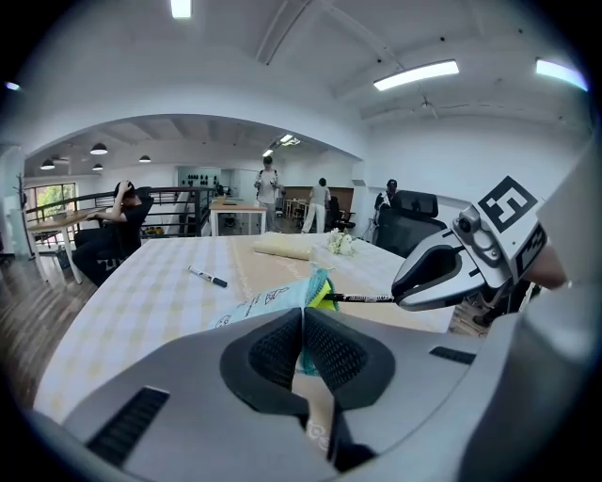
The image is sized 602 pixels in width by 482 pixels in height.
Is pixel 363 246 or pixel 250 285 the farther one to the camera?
pixel 363 246

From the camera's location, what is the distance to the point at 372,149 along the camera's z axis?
3.113 metres

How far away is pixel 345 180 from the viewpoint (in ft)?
13.051

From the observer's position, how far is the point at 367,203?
345.5 cm

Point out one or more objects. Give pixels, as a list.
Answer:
- pouch fabric (303, 358)

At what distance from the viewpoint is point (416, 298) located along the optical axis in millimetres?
130

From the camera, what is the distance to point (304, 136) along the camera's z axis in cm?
249.3

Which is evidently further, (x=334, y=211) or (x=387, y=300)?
(x=334, y=211)

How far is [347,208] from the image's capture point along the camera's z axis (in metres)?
4.069

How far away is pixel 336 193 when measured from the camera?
172.36 inches

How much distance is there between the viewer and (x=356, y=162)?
3481mm

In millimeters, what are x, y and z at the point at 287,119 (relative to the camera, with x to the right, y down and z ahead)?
(-246, -2257, 2166)

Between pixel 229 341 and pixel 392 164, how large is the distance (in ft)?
12.811

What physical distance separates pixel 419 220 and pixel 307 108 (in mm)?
2933

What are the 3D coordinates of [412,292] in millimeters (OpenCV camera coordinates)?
(133, 62, 138)

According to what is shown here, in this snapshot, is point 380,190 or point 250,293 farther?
point 380,190

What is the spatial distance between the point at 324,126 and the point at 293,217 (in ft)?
10.135

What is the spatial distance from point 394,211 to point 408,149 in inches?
107.61
